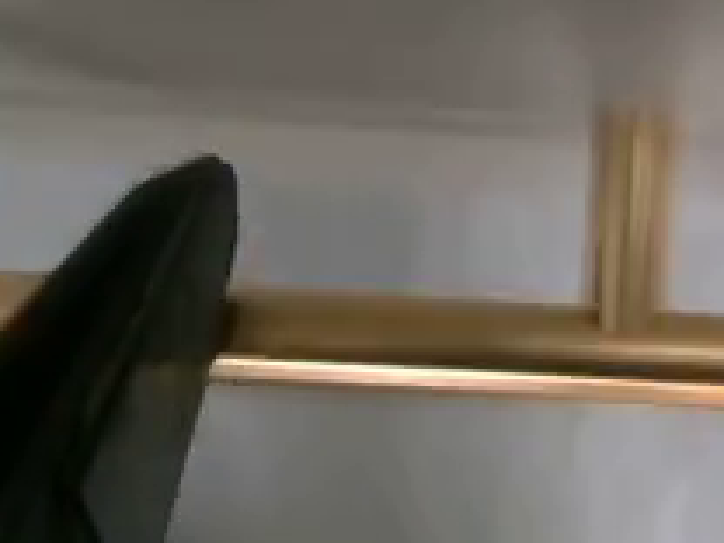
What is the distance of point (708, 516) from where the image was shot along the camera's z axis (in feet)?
1.803

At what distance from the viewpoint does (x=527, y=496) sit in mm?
558

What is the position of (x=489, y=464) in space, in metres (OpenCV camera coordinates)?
(0.064, 0.094, 0.560)

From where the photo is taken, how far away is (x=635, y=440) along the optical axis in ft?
1.807

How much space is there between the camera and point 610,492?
0.554 m

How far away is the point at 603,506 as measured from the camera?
555 millimetres

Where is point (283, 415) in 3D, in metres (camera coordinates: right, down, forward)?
(-0.034, 0.069, 0.565)

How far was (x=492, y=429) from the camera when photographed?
0.556 metres

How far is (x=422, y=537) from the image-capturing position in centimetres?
56.6

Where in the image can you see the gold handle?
(283, 335)

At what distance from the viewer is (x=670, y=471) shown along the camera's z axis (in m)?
0.550
